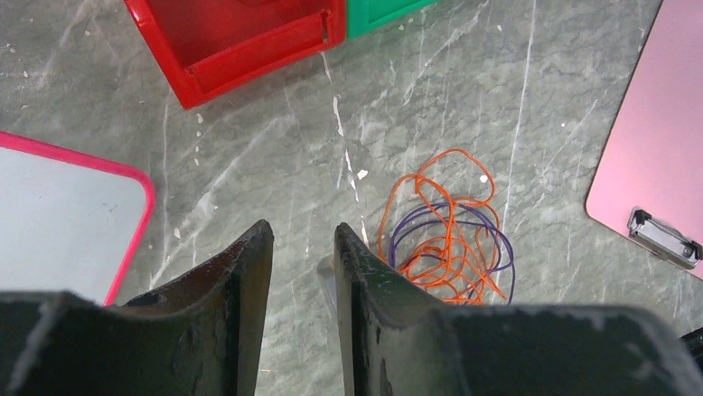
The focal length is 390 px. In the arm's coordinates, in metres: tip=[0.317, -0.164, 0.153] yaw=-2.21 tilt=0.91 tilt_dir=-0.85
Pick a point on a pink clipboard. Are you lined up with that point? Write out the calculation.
Pink clipboard: at (648, 178)
Spot straight below the gripper: (260, 203)
Error right in the image ≈ 0.382 m
Error up in the image ≈ 0.024 m
Image right, in the arm's axes = (cos(yaw), sin(yaw)) = (cos(-2.21), sin(-2.21)) = (-0.597, -0.803)
Image up, in the arm's axes = (-sin(yaw), cos(yaw)) = (0.803, -0.597)
Move = error right × image right + error up × image up = 0.382 × (-0.597, -0.803) + 0.024 × (0.803, -0.597) = (-0.209, -0.321) m
New position = tip + move = (0.317, -0.164) + (-0.209, -0.321) = (0.108, -0.485) m
Distance to move = √((-0.209)² + (-0.321)²) = 0.383 m
Lined up (within 0.02 m)? 0.383 ≥ 0.02, so no
